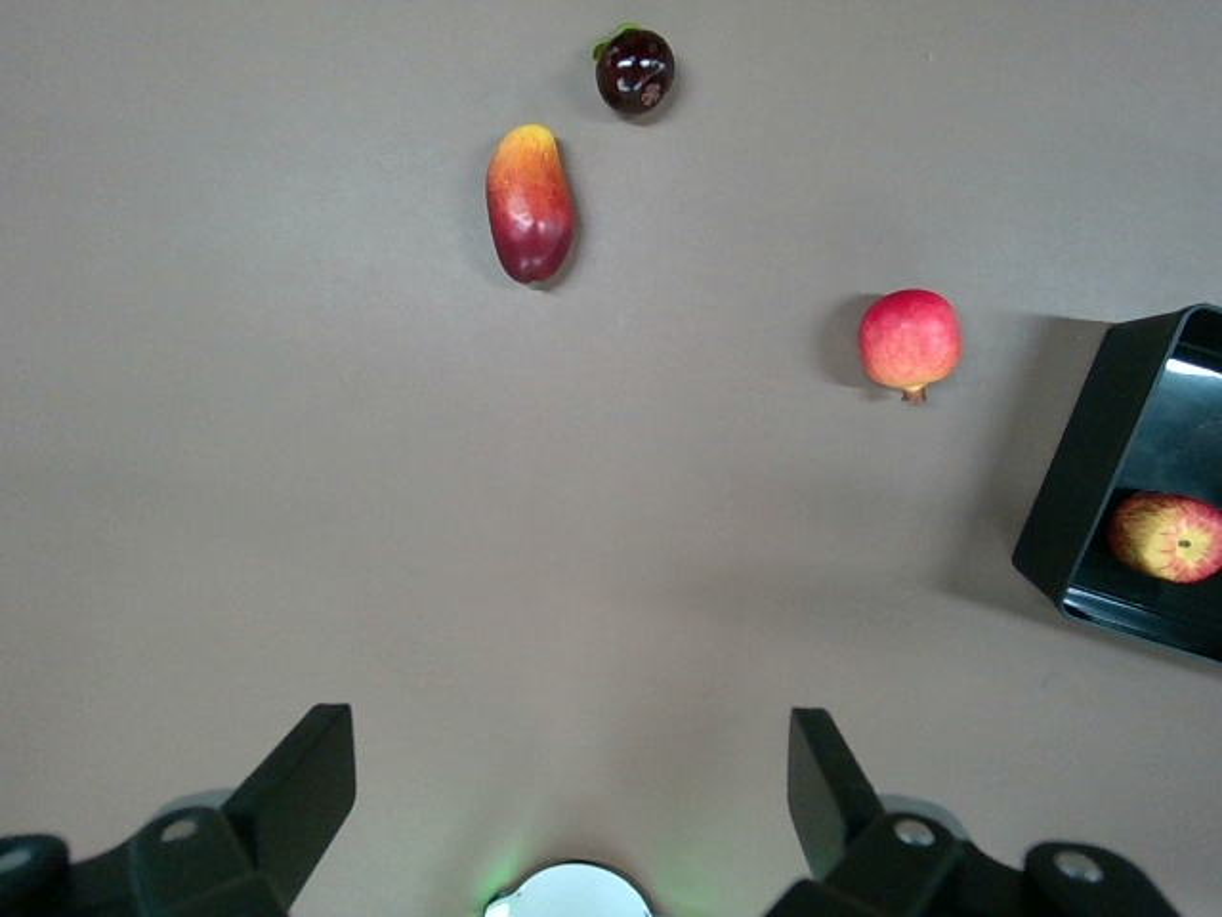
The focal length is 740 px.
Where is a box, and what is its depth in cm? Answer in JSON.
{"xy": [1095, 495], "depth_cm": 54.2}
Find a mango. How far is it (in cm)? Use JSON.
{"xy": [531, 199], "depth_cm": 57.0}
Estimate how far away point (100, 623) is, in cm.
71.8
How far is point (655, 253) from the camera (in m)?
0.621
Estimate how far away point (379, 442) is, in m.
0.667
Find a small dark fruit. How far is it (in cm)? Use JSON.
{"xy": [632, 69], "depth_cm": 55.5}
